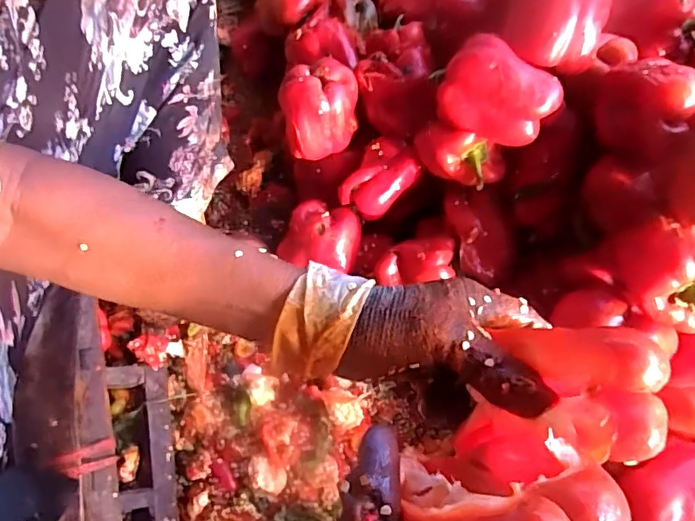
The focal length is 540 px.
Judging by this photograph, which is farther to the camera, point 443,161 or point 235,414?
point 235,414

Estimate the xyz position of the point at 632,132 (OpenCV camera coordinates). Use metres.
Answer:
(0.261, -0.118, 0.508)

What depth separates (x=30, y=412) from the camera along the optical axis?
16.41 inches

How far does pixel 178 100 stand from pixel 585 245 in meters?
0.421

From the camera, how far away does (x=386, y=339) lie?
0.277 meters

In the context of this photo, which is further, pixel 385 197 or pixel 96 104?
pixel 385 197

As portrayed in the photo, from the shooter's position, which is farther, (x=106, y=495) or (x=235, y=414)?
(x=235, y=414)

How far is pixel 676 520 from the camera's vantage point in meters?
0.442

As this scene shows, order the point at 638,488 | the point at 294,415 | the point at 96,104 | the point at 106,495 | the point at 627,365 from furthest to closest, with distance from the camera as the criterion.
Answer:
the point at 294,415
the point at 638,488
the point at 106,495
the point at 96,104
the point at 627,365

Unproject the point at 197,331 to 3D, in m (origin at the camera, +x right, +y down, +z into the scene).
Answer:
(-0.188, 0.088, 0.659)

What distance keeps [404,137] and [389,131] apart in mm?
20

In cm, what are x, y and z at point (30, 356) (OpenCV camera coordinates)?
(-26.3, 8.0, 43.0)

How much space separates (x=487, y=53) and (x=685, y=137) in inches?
7.23

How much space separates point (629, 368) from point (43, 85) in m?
0.376

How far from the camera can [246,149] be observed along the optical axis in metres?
0.748

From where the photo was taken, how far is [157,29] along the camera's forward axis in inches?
15.55

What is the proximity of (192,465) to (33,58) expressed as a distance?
0.439 metres

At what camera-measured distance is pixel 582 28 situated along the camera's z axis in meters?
0.490

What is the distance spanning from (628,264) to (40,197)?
1.489 ft

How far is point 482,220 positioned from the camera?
584 millimetres

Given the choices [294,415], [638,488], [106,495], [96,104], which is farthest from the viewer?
[294,415]

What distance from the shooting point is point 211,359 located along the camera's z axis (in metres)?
0.656

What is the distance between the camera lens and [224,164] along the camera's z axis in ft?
1.954
